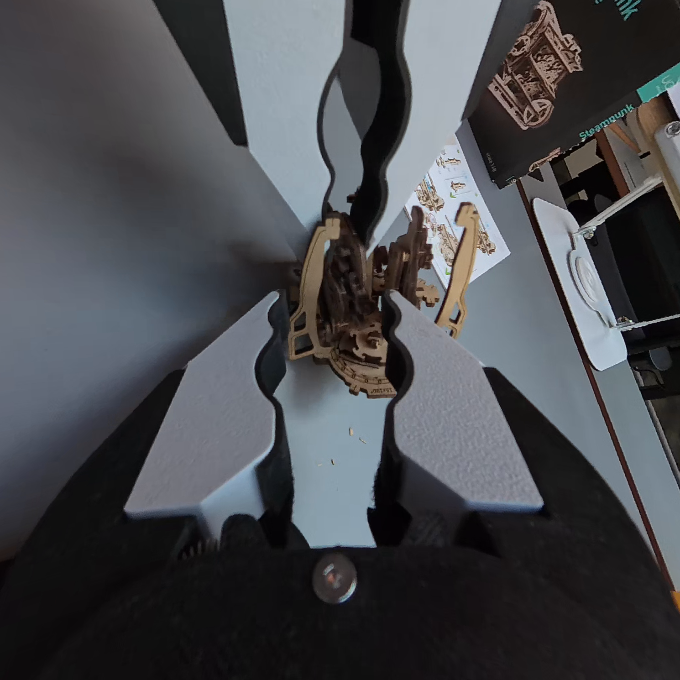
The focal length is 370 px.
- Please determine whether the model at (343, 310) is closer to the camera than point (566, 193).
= Yes
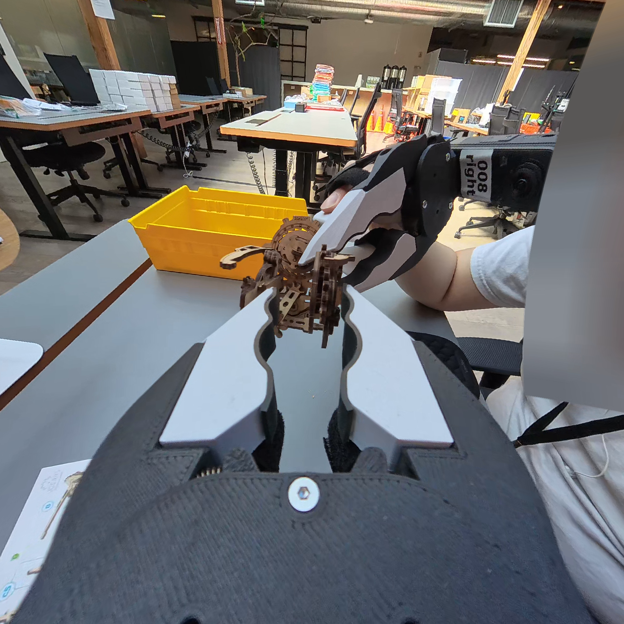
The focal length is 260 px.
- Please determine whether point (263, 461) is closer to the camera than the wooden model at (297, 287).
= No
